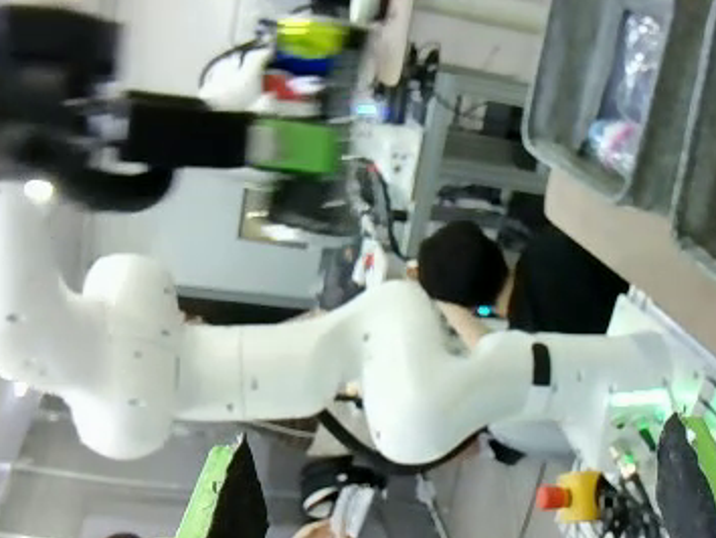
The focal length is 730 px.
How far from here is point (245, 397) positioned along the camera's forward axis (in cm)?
82.2

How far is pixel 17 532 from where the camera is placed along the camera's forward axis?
10.652 feet

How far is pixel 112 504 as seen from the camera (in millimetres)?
3650

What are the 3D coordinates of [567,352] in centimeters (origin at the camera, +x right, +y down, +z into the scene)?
(25.6, 10.4, 88.3)

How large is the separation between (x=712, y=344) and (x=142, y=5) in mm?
5245

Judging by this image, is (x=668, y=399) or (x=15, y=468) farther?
(x=15, y=468)

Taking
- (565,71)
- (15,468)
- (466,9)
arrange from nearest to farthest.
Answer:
(565,71) < (466,9) < (15,468)

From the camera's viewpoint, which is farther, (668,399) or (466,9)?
(466,9)

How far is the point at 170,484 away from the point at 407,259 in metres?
2.372

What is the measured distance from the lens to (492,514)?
10.676 feet

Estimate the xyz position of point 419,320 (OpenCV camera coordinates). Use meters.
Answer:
(0.071, 0.060, 0.860)

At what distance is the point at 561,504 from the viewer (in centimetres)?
101.9

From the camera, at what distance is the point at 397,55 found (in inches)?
84.76

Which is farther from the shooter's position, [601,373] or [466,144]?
[466,144]

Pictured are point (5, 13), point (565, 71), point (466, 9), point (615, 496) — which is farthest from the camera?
point (466, 9)

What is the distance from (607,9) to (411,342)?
0.464 m

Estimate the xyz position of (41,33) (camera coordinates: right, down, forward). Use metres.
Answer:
(-0.152, -0.109, 0.318)

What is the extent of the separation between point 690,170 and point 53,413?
13.536ft

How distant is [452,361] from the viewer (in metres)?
0.839

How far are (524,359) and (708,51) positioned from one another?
1.482 feet

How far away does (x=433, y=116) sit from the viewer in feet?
6.886

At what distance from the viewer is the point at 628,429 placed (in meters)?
0.878

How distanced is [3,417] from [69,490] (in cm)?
51.8
